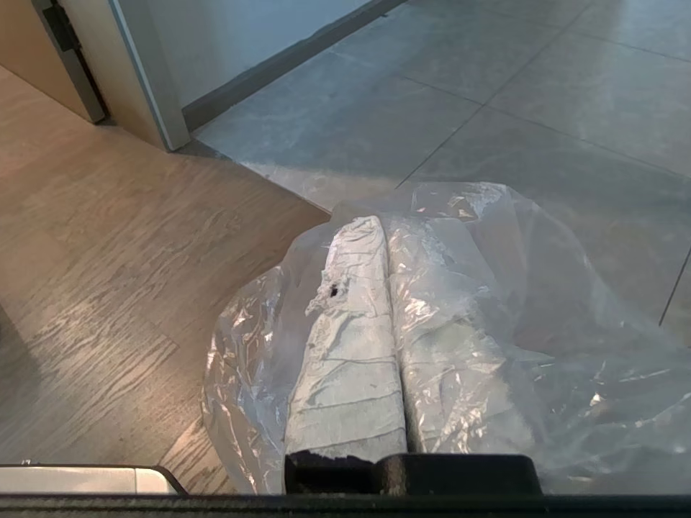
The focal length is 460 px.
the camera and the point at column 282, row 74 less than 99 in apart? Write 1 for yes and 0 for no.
1
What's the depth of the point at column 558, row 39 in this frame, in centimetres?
~164.1 cm
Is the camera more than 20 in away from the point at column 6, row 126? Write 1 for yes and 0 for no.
1
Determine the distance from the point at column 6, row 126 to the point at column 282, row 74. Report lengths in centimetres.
~85.0 cm
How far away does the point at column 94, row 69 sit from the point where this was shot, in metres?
~1.229 m
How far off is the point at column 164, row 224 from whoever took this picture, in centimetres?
~108.7 cm
